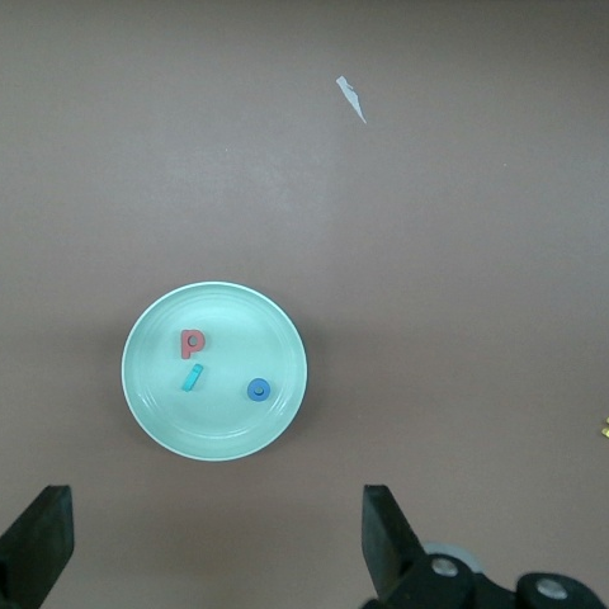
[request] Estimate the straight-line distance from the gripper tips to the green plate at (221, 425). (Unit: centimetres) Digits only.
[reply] 39.6
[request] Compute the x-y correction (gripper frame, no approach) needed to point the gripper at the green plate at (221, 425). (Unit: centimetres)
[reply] 2.3 left; 10.2 down
